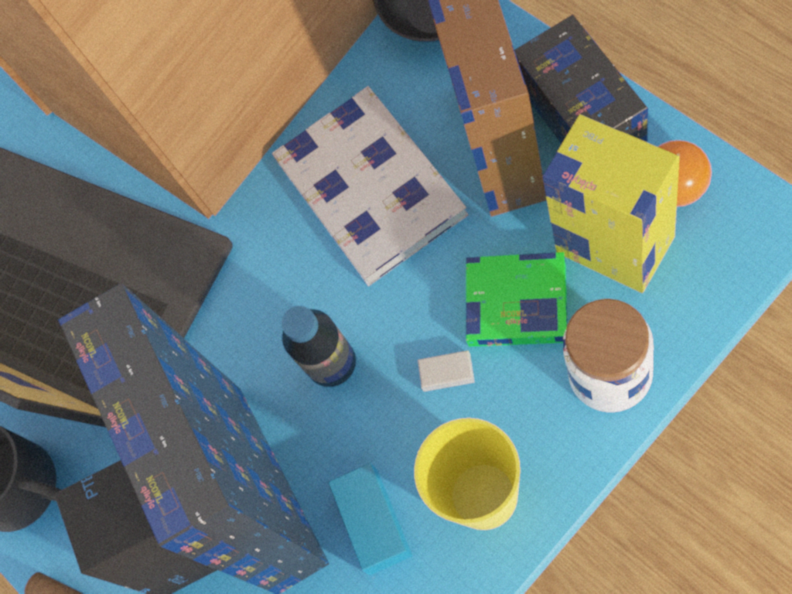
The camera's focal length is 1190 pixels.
[INFO] more remote of the spot at (364,195) and the jar at pixel (609,355): spot at (364,195)
[INFO] lens-to-box at pixel (190,446) distance (mm): 840
[INFO] measured depth of the spot at (367,536) (mm): 1054
[INFO] the spot at (159,495)-the spot at (199,28) closer to camera: spot at (159,495)
